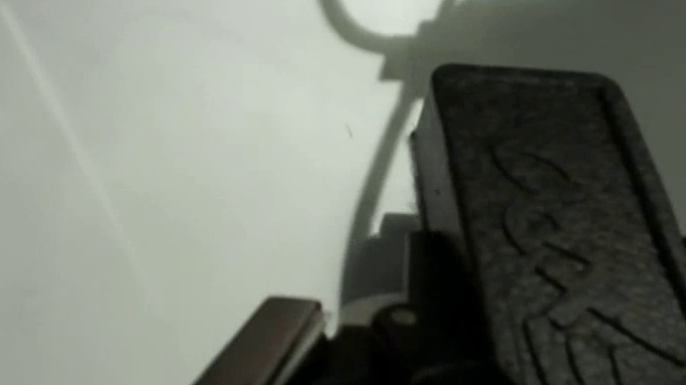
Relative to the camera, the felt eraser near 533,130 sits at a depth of 153 mm.
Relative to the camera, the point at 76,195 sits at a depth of 236 mm.
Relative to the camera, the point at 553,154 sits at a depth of 149 mm.
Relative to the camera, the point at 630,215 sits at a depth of 141 mm.
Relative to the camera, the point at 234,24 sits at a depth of 280 mm.
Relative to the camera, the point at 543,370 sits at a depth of 119 mm.
